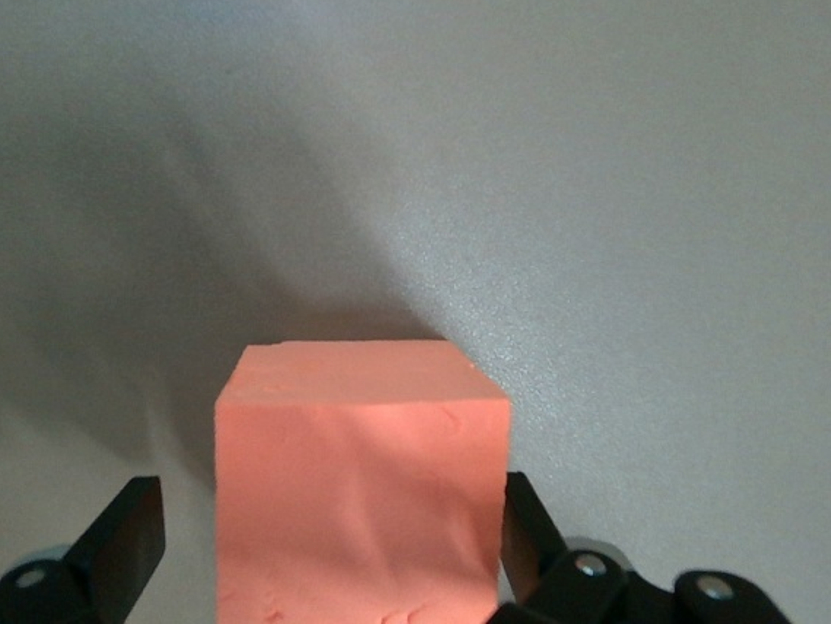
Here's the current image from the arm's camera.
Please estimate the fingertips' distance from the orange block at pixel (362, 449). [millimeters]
I estimate 58 mm.
